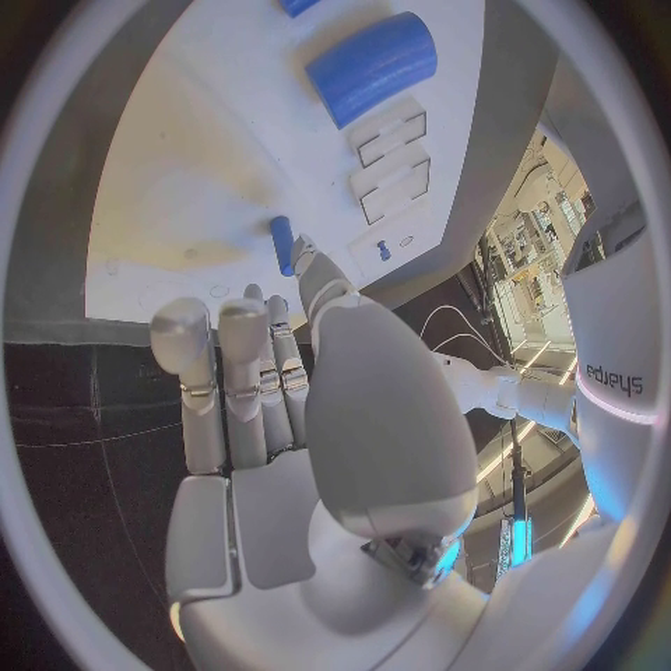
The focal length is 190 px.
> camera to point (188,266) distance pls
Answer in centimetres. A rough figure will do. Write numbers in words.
Fifteen centimetres.
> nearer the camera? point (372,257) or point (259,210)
Point (259,210).
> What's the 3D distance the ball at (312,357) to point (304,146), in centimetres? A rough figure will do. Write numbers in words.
Can't see any ball.
